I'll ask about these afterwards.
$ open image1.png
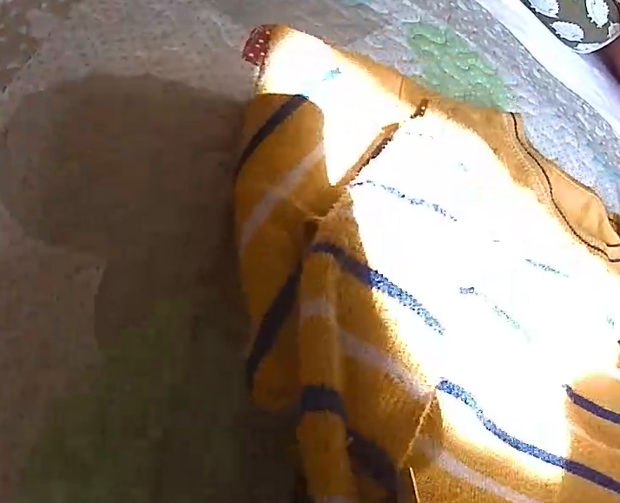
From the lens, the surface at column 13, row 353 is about thirteen centimetres away.
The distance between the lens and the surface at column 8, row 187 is fifteen centimetres.
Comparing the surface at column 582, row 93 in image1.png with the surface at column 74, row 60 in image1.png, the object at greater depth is the surface at column 582, row 93 in image1.png.
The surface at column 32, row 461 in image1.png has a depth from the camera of twelve centimetres.
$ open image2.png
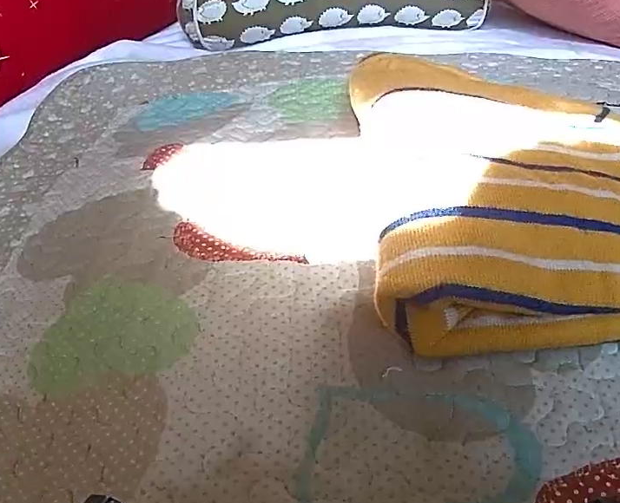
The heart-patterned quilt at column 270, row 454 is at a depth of nineteen centimetres.
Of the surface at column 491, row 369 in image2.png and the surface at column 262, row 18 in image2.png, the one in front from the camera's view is the surface at column 491, row 369 in image2.png.
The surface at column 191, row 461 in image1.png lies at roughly fourteen centimetres from the camera.
